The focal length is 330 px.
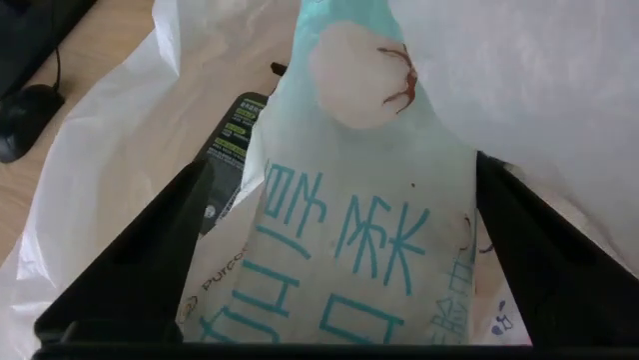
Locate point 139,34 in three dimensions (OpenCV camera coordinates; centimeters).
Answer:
(-17.4, -14.3, 30.9)

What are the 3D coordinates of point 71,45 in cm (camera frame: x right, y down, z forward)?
(-25.9, -14.3, 33.5)

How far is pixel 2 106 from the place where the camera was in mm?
289

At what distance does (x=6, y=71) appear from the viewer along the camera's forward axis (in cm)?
33.3

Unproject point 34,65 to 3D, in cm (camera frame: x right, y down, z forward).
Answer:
(-29.6, -12.2, 33.4)

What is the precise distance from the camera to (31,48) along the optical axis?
1.100 ft

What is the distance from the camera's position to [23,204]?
0.868ft

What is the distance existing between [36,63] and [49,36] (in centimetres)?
3.2

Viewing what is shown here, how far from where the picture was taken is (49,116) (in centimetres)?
30.1

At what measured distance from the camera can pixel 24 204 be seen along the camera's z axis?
264 mm

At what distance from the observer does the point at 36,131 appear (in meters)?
0.293

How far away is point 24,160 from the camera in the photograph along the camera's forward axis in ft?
0.936

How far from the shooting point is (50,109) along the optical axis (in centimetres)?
30.3
